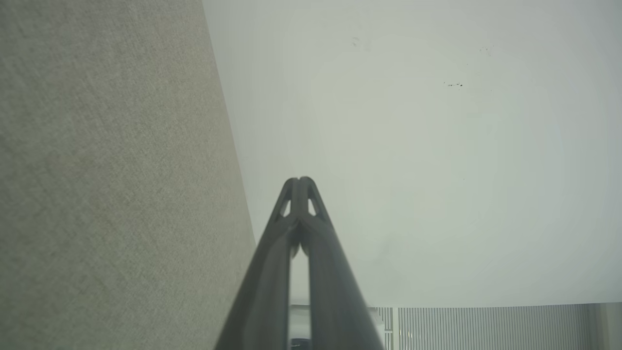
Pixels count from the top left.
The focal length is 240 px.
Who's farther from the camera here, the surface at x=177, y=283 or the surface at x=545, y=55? surface at x=545, y=55
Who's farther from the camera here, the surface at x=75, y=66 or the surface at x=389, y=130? surface at x=389, y=130
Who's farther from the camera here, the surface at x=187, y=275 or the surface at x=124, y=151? surface at x=187, y=275
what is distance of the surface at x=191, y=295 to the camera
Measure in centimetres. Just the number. 25.7
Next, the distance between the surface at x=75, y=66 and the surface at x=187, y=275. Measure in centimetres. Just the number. 21.1
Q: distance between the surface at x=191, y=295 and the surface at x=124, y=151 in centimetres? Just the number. 17.8
